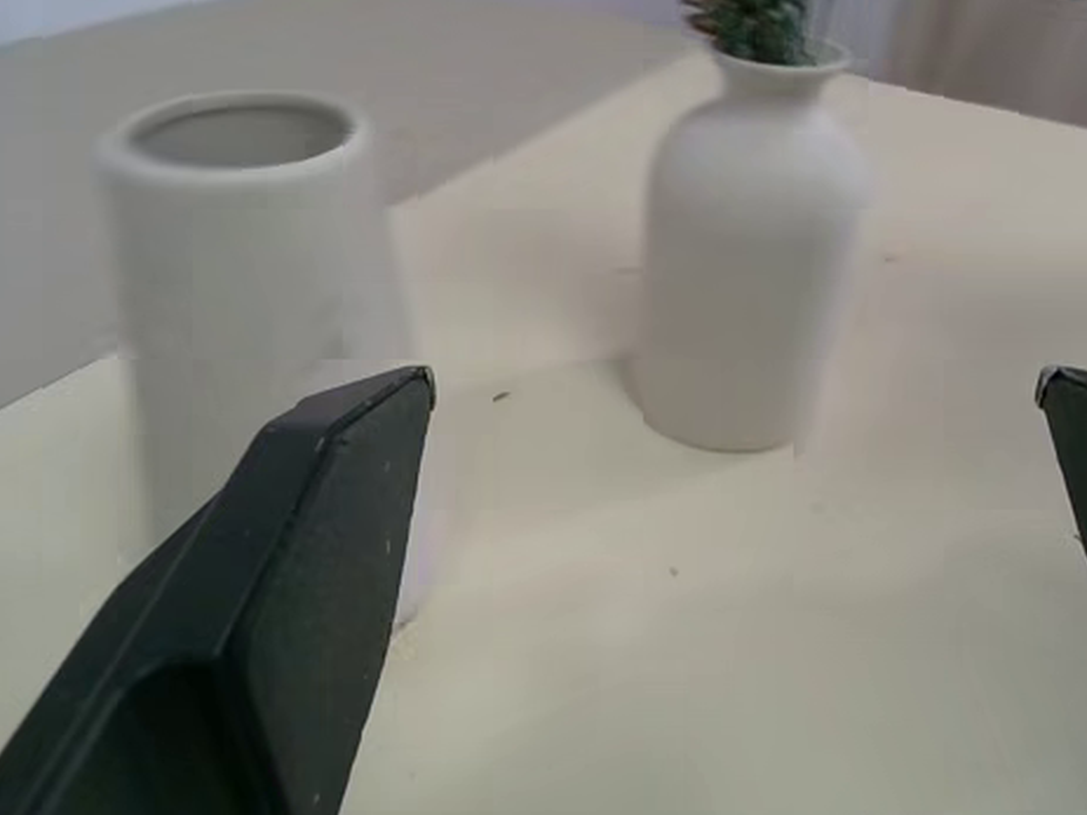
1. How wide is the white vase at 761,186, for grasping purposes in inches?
Approximately 2.7 inches
